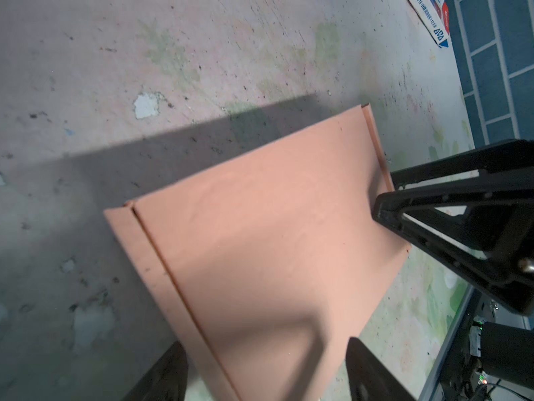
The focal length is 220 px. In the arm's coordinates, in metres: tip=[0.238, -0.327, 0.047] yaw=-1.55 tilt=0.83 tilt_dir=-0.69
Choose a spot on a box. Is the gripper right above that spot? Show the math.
Box: at (265, 226)
Going straight down, the gripper lands at: (263, 349)
Error right in the picture ~ -0.003 m
Error up in the picture ~ 0.047 m
Picture right, in the arm's axes = (cos(yaw), sin(yaw)) = (cos(-1.55), sin(-1.55)) = (0.021, -1.000)
Picture up, in the arm's axes = (-sin(yaw), cos(yaw)) = (1.000, 0.021)
Move = error right * picture right + error up * picture up = -0.003 * (0.021, -1.000) + 0.047 * (1.000, 0.021) = (0.047, 0.004) m
Target = tip + move = (0.238, -0.327) + (0.047, 0.004) = (0.285, -0.323) m
Distance to move = sqrt(0.047**2 + 0.004**2) = 0.047 m
Lined up (within 0.02 m)? 0.047 >= 0.02, so no
